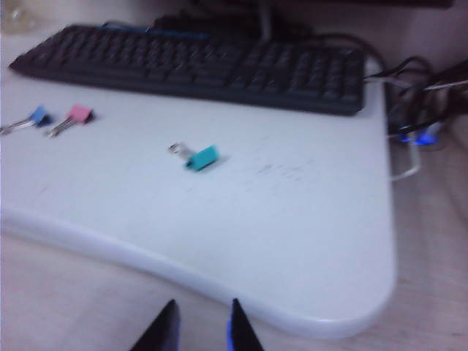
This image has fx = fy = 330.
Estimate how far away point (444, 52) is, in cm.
49.1
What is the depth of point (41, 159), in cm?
28.8
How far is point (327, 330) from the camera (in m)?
0.18
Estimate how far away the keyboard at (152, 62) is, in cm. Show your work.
Actual size ~ 42.6 cm
Endpoints: (31, 50), (363, 83)
Size in the image = sqrt((363 - 31)**2 + (83 - 50)**2) = 334 px
Distance from the camera = focal length * actual size / size in the image = 330 * 42.6 / 334 = 42.1 cm
